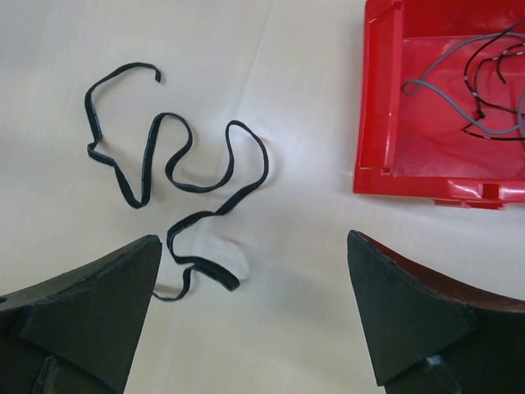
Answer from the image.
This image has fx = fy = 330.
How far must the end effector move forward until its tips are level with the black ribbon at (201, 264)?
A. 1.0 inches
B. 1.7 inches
B
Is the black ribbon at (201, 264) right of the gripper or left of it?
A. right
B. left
B
